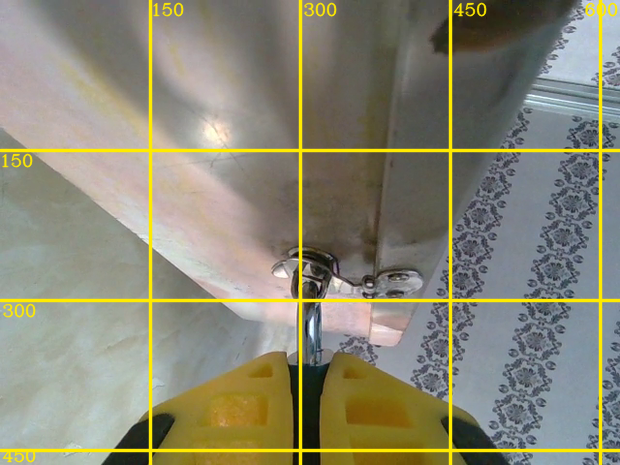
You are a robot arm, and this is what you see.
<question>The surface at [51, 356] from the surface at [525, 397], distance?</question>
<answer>~68.4 cm</answer>
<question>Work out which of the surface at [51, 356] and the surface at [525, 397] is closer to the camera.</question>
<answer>That's the surface at [51, 356].</answer>
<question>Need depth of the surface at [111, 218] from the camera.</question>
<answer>It's 14.8 cm away.</answer>
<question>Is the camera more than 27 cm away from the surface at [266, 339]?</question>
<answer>Yes</answer>
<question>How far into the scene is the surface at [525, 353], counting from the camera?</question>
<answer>The depth is 61.8 cm.</answer>
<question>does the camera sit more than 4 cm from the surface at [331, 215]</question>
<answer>Yes</answer>
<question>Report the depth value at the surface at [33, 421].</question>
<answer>About 14.0 cm.</answer>
